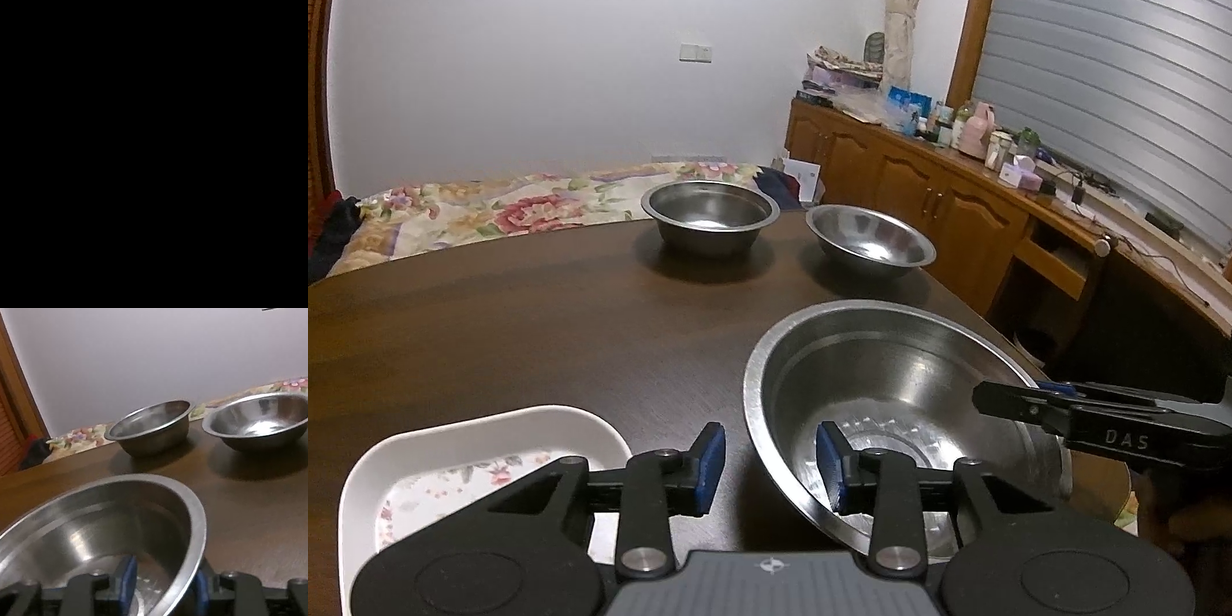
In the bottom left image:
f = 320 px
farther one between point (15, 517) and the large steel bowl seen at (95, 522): Point (15, 517).
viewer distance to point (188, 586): 10.6 cm.
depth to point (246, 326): 187.5 cm.
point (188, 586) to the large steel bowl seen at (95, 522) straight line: 11.3 cm.
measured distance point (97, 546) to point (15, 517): 22.4 cm.
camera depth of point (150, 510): 18.6 cm.
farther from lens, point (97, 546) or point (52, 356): Point (52, 356).
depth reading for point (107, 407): 231.2 cm.
